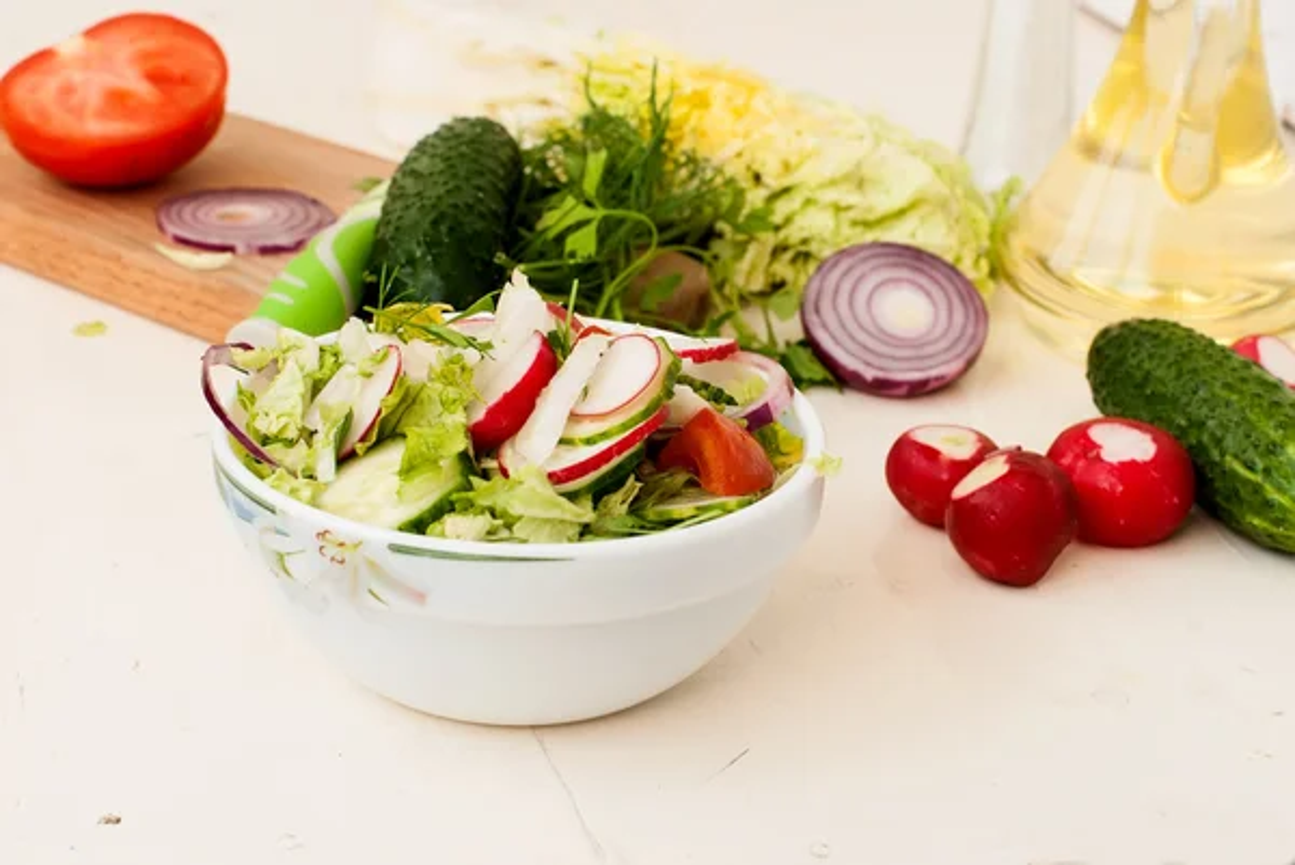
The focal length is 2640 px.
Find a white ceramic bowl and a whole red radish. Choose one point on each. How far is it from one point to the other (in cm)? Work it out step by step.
White ceramic bowl: at (523, 600), depth: about 63.1 cm
Whole red radish: at (1125, 479), depth: about 78.4 cm
Gap across the image: about 17.4 cm
Depth gap = 78.4 - 63.1 = 15.3 cm
Distance = sqrt(gap across the image^2 + depth gap^2) = sqrt(17.4^2 + 15.3^2) = 23.2 cm
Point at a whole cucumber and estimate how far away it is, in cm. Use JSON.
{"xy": [1207, 419], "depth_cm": 79.7}
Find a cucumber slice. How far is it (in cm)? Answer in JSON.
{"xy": [387, 492], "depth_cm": 64.4}
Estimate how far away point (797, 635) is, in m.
0.738
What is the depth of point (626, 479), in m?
0.656
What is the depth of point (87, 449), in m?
0.834
